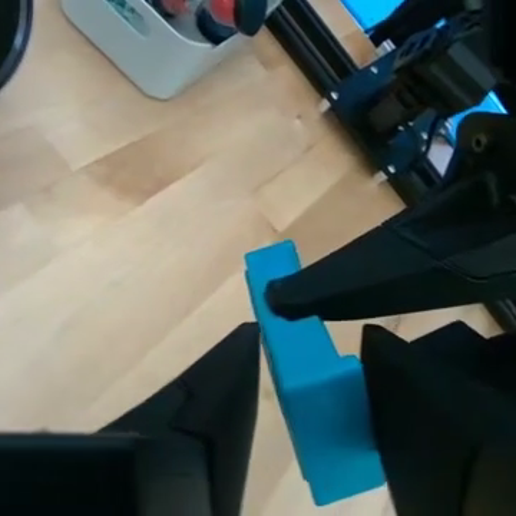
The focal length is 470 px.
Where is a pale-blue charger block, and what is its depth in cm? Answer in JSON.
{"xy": [320, 384], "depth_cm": 8.8}
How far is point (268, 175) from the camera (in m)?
0.463
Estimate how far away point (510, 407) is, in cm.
6.7
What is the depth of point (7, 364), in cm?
28.6
